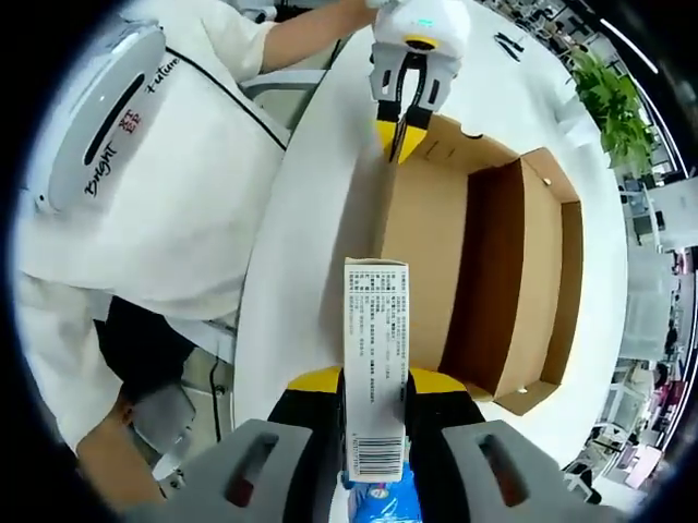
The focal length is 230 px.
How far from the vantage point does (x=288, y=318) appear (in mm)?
245

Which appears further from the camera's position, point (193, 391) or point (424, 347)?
point (193, 391)

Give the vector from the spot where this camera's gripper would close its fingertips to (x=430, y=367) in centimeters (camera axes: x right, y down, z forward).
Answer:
(6.9, 7.7, 14.1)

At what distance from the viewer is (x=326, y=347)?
250mm

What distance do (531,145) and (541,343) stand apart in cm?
40.5

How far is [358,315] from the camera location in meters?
0.094

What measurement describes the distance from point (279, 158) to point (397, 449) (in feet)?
1.031

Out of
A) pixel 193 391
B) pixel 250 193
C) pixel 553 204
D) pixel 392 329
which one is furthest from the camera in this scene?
pixel 193 391

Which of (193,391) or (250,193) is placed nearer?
(250,193)

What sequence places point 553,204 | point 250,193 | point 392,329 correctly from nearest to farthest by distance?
point 392,329 → point 250,193 → point 553,204

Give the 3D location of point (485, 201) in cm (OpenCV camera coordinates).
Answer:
(16.6, -9.1, 28.5)

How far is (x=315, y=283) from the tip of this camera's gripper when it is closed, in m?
0.149

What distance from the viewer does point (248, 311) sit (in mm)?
236

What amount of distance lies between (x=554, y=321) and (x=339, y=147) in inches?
15.99

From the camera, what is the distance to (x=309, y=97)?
37.5 cm

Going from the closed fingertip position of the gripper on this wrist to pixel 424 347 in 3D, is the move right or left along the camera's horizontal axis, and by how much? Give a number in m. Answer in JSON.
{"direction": "right", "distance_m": 0.060}

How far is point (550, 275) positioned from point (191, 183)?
0.450 meters

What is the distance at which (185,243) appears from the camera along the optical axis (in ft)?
0.617

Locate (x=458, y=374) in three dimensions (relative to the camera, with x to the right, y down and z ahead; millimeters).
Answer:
(114, 137, 251)

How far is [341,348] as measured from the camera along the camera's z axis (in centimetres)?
25.3

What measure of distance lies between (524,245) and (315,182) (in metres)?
0.251

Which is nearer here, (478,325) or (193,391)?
(478,325)

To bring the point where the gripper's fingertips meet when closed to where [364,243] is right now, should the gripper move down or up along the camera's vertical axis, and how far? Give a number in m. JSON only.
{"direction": "up", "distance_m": 0.081}

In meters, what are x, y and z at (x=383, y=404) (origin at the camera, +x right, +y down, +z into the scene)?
(0.007, 0.060, 0.087)

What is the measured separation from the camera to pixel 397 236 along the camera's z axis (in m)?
0.275

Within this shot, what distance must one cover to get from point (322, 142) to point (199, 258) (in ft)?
0.696

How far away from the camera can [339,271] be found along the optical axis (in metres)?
0.260
